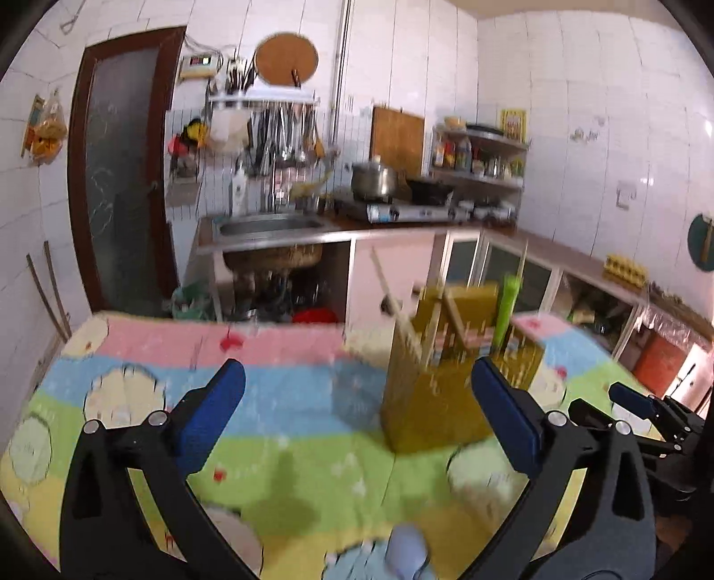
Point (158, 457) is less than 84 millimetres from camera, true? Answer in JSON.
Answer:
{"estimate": true}
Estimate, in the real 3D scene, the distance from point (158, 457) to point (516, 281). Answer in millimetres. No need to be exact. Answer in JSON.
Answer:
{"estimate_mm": 332}
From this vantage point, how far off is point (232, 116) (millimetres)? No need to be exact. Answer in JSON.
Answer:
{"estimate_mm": 1022}
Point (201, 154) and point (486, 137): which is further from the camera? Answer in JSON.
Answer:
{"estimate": "point (486, 137)"}
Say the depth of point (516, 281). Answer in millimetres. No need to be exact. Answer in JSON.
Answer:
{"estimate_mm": 277}
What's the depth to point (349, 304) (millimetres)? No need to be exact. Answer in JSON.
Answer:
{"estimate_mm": 1295}
